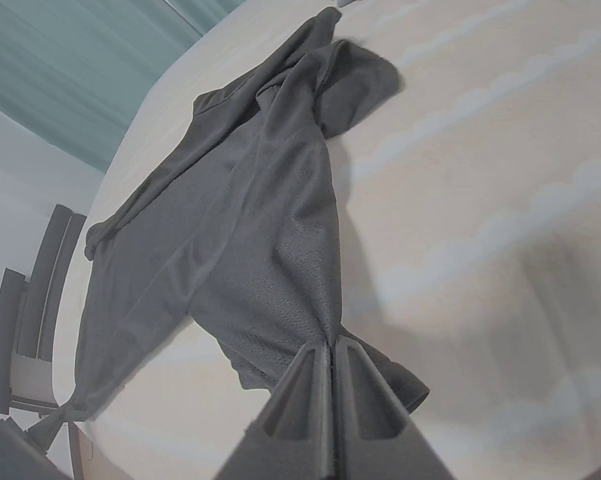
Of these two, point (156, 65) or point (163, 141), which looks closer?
point (163, 141)

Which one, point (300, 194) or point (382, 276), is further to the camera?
point (300, 194)

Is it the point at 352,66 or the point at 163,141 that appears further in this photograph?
the point at 163,141

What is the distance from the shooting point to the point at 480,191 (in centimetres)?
10.2

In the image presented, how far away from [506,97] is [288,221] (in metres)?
0.148

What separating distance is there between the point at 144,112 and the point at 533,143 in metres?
1.112

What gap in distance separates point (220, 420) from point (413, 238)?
16.4 cm

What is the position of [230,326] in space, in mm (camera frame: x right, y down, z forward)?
(-41, 51, 145)

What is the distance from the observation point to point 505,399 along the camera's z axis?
0.071 metres

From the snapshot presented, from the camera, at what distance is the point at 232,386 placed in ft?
0.489

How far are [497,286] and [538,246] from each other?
0.026 m

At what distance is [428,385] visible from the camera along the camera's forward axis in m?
0.093

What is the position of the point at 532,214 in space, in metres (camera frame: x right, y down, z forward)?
(0.103, -0.009, 0.085)

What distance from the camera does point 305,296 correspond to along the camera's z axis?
0.399ft

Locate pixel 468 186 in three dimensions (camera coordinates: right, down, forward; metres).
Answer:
(0.083, -0.025, 0.106)

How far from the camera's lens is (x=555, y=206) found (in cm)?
7.9

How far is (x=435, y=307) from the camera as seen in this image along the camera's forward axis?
0.101 meters

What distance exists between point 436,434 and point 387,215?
10.6cm

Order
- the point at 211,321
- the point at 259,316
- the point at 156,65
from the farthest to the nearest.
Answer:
the point at 156,65 → the point at 211,321 → the point at 259,316

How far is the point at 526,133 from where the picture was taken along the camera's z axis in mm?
93

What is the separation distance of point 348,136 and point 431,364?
142 mm

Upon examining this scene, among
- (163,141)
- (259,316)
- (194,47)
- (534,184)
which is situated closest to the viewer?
(534,184)

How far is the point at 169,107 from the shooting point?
53.9 cm
